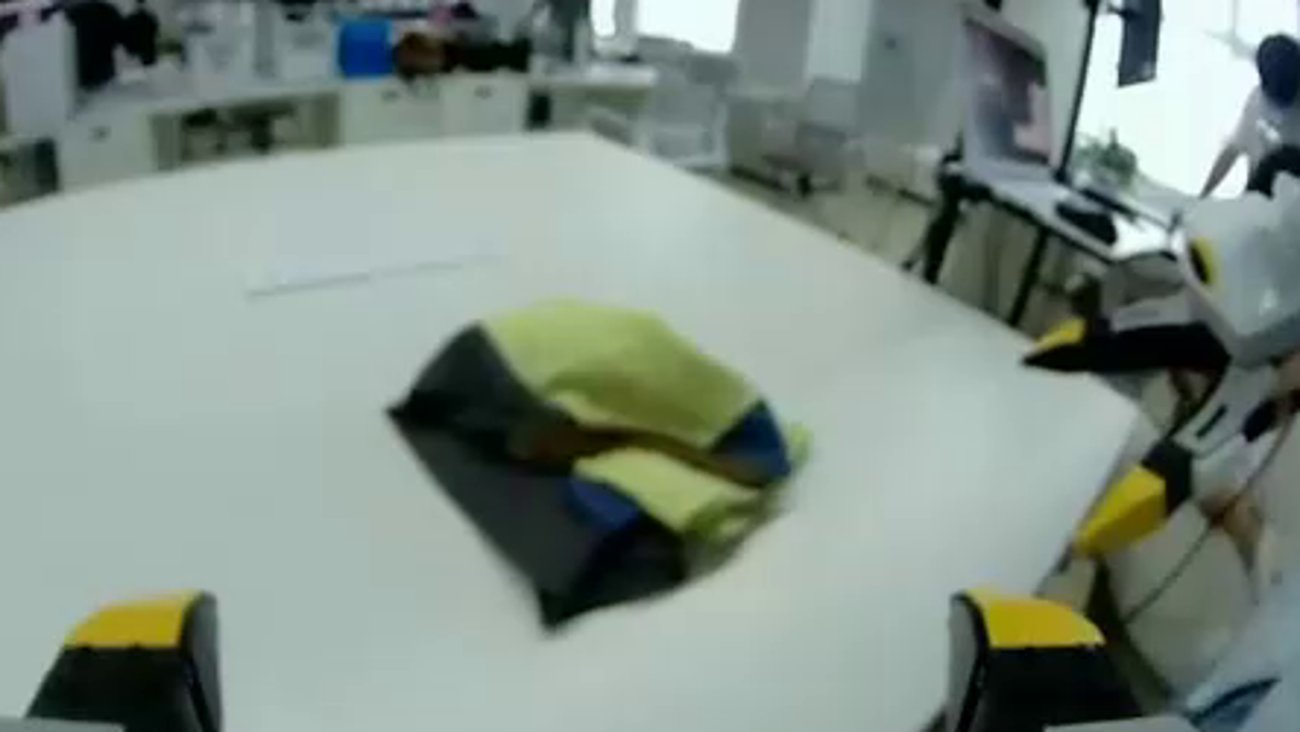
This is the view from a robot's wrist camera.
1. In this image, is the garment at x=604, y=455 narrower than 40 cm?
yes
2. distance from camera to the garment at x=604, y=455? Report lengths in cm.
~35.2 cm
